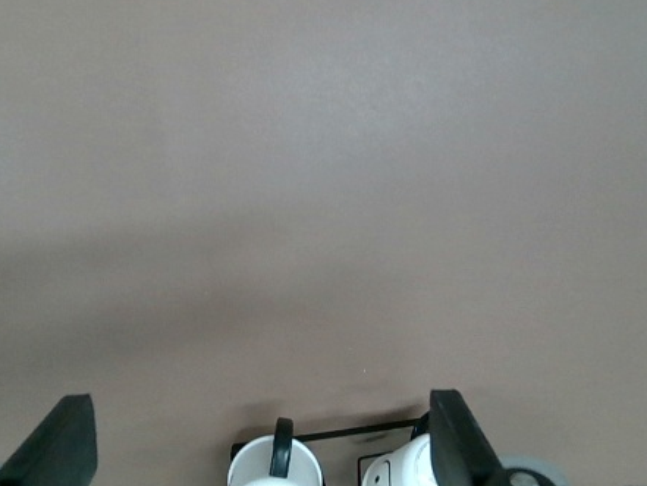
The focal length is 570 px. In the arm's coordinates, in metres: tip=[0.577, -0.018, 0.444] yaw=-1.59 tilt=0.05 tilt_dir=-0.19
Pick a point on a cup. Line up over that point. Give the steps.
Cup: pixel (273, 482)
Where the gripper would land: (284, 222)
Offset right in the image ≈ -0.010 m
Offset up in the image ≈ -0.203 m
Image right, in the arm's axes = (cos(yaw), sin(yaw)) = (cos(-1.59), sin(-1.59)) = (-0.019, -1.000)
Image up, in the arm's axes = (-sin(yaw), cos(yaw)) = (1.000, -0.019)
Move = offset right * image right + offset up * image up = -0.010 * (-0.019, -1.000) + (-0.203) * (1.000, -0.019) = (-0.203, 0.014) m
New position = tip + move = (0.577, -0.018) + (-0.203, 0.014) = (0.374, -0.004) m
Length of the move = sqrt((-0.203)^2 + 0.014^2) = 0.203 m
Lined up before moving (within 0.02 m)? 0.203 >= 0.02, so no
